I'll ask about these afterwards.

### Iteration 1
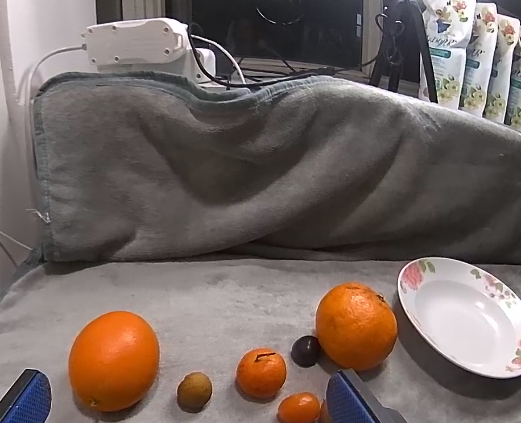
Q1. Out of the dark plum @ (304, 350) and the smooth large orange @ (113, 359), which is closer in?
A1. The smooth large orange


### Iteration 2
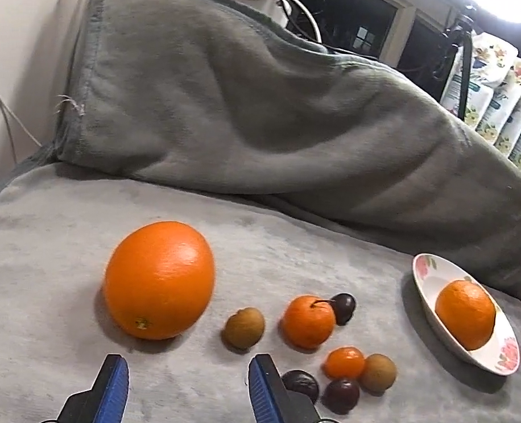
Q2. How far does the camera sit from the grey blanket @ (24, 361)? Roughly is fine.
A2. Approx. 14 centimetres

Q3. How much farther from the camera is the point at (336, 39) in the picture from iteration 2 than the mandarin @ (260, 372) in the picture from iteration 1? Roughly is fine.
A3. 97 centimetres

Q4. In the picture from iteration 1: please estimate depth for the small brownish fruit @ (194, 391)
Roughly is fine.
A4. Approx. 21 centimetres


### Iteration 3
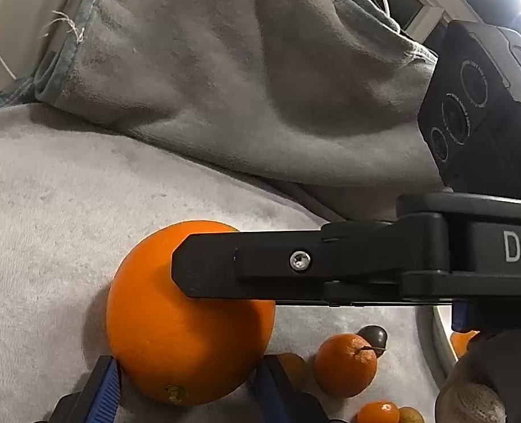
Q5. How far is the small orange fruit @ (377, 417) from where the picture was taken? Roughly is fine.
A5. Approx. 16 centimetres

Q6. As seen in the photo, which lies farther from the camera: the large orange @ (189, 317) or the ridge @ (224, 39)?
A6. The ridge


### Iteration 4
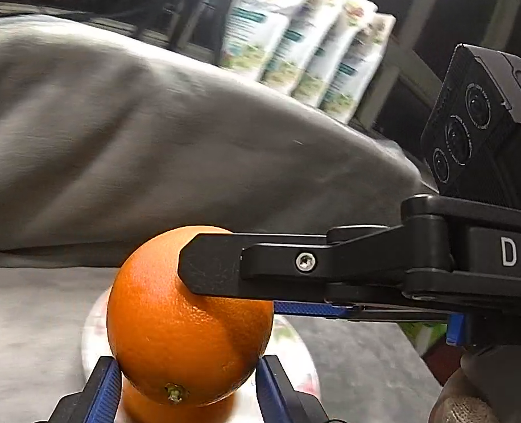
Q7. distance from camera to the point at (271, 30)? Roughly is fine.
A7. Approx. 44 centimetres

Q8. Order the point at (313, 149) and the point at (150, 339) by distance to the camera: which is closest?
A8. The point at (150, 339)

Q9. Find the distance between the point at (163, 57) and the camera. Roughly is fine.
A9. Approx. 24 centimetres

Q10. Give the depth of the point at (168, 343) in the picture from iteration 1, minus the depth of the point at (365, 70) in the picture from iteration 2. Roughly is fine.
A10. -7 centimetres

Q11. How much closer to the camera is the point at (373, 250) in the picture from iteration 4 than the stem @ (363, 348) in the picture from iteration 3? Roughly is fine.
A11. 10 centimetres


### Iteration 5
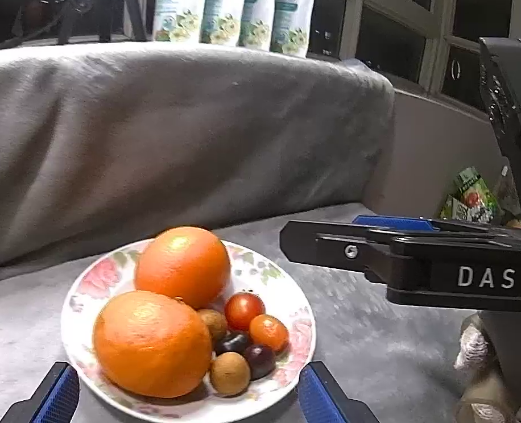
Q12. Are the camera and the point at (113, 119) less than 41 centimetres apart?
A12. Yes

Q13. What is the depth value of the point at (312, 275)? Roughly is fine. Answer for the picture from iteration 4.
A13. Approx. 9 centimetres

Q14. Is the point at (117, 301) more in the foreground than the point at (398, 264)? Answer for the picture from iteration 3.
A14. No

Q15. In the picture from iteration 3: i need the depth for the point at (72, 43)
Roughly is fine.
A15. Approx. 17 centimetres

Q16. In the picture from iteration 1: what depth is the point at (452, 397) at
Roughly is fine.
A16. Approx. 23 centimetres

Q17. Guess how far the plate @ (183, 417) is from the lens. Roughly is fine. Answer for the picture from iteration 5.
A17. Approx. 16 centimetres

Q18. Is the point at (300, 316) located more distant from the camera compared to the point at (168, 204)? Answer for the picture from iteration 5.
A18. No

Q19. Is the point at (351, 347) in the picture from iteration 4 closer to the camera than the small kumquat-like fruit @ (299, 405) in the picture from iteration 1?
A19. No

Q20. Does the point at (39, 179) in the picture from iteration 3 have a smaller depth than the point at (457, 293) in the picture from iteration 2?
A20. Yes

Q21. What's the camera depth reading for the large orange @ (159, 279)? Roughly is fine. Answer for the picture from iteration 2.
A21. Approx. 17 centimetres

